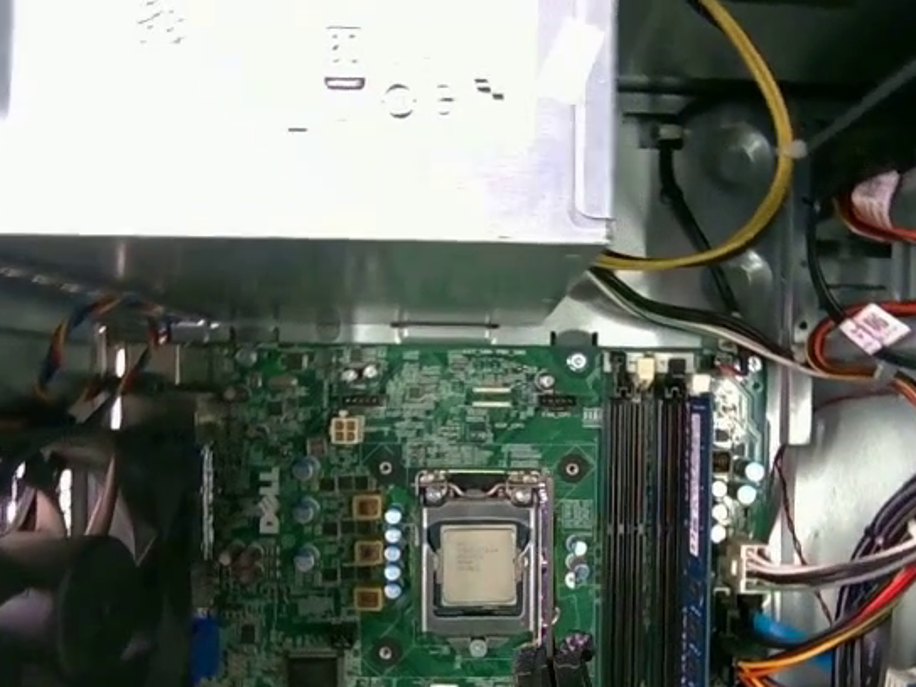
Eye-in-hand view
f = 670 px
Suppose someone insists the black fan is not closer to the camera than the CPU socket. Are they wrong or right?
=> Wrong.
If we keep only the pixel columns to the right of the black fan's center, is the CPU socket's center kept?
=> Yes.
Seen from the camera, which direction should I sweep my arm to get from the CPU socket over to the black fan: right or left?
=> Left.
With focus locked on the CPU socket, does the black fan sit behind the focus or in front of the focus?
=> In front of the focus.
